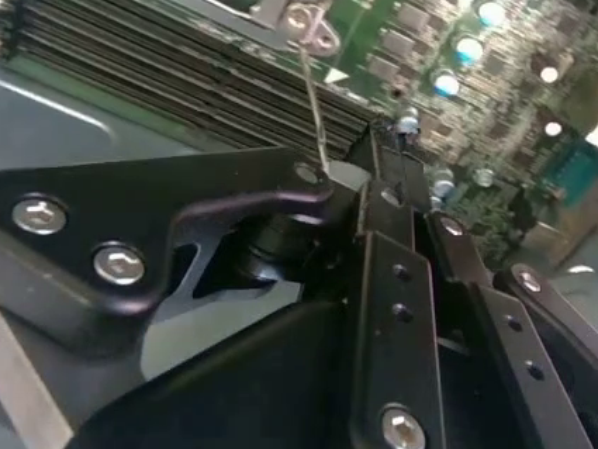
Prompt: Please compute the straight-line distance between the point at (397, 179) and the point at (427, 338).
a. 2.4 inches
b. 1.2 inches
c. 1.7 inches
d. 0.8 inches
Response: a

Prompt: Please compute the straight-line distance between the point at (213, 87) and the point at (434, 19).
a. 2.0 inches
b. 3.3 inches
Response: b

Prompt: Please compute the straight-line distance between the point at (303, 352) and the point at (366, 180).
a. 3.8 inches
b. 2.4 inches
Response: b

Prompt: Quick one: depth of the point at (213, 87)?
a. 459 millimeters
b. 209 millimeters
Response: b

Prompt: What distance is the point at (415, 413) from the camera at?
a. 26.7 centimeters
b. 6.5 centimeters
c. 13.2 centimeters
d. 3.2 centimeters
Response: b

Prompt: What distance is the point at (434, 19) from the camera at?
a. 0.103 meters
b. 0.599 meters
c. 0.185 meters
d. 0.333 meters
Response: c

